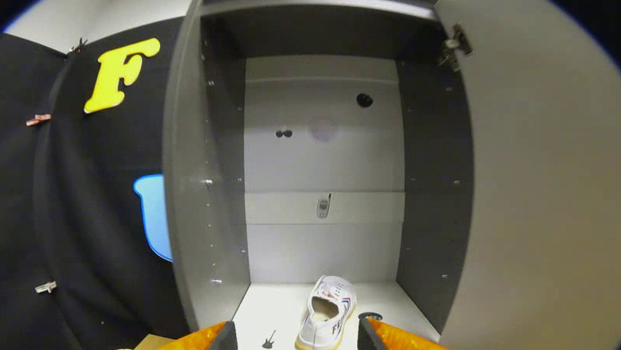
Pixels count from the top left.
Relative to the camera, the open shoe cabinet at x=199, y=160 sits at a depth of 30.9 centimeters.
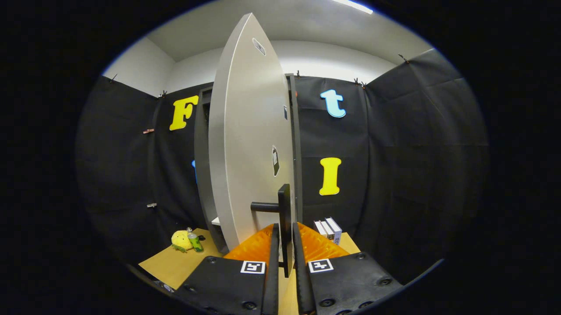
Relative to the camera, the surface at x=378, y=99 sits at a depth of 78.6 centimeters.
